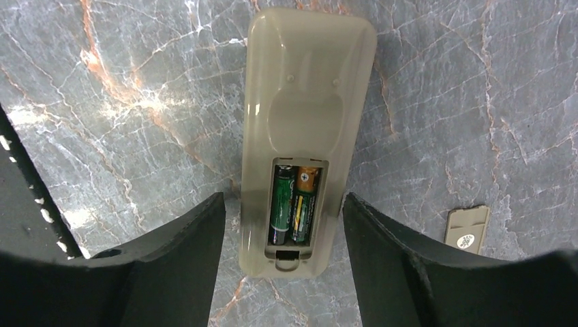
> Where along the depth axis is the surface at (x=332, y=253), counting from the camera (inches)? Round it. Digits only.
7
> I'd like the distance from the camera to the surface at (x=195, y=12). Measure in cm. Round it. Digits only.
11
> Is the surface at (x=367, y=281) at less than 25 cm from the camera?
Yep
